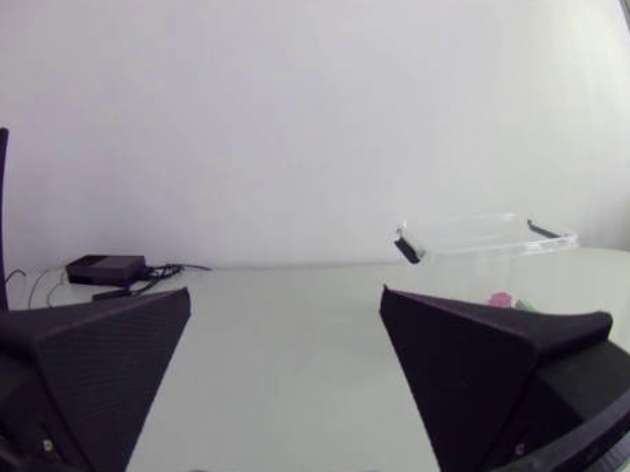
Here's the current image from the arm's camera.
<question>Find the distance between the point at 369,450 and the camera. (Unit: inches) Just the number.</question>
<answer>10.9</answer>
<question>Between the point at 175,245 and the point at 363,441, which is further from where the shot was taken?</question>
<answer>point at 175,245</answer>
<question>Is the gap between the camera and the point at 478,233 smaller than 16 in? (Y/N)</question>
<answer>N</answer>
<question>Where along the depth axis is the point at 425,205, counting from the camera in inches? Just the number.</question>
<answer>31.4</answer>
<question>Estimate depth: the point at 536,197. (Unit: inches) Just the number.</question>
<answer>30.8</answer>
